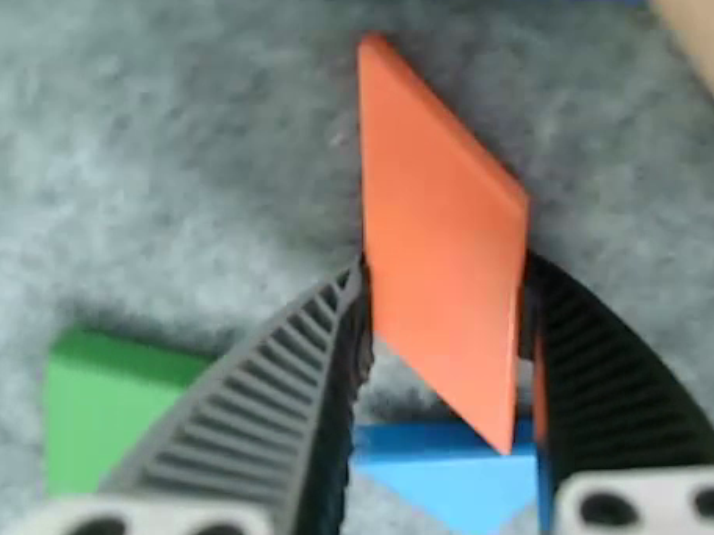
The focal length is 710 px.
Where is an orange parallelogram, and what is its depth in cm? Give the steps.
Location: (440, 229)
Edges: (363, 247), (528, 241)
Apparent span = sqrt((528 - 363)^2 + (247 - 241)^2) = 165 px
True span ≈ 2.6 cm
Distance from the camera = focal length * true span / apparent span = 710 * 2.6 / 165 = 11.2 cm
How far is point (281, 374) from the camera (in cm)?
9.2
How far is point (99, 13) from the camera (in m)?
0.099
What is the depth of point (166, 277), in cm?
12.2
